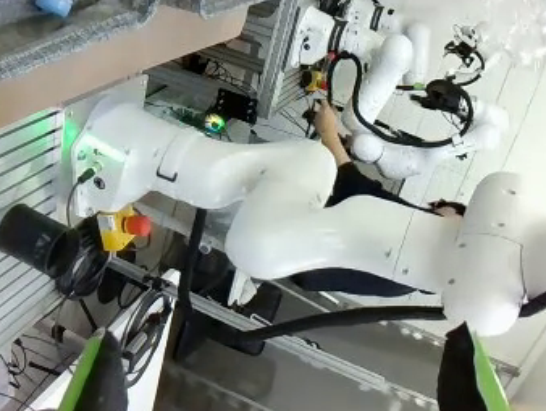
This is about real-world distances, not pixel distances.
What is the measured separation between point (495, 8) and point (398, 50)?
5.198 feet

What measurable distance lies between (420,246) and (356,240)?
89 millimetres

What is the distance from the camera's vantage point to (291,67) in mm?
2023

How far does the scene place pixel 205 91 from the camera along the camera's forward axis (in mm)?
2154

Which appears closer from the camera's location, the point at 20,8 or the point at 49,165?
the point at 20,8

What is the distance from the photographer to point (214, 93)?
2.150m

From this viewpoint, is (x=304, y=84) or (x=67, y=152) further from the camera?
(x=304, y=84)

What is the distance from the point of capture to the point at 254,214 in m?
0.836

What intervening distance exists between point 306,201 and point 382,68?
116.4 cm

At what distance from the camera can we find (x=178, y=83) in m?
2.177

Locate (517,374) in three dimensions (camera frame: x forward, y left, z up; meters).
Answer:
(4.022, -1.843, -1.268)

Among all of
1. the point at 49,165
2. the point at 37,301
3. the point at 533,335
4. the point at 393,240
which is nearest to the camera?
the point at 393,240

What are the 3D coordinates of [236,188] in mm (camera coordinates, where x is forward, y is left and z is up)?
(874, 54, 25)

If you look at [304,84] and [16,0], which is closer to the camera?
[16,0]

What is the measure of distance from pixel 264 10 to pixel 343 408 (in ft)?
8.669

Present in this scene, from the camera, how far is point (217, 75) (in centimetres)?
224.5

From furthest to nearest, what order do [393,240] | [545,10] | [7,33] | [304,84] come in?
[304,84] → [393,240] → [7,33] → [545,10]

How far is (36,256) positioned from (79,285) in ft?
0.813

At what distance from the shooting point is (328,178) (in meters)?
0.908

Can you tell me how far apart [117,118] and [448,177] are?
117.68 inches

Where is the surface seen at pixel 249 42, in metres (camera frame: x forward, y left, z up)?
(2.100, 0.084, 0.597)

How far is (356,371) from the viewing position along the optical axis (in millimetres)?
3863

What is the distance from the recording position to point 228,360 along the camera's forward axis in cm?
375.2
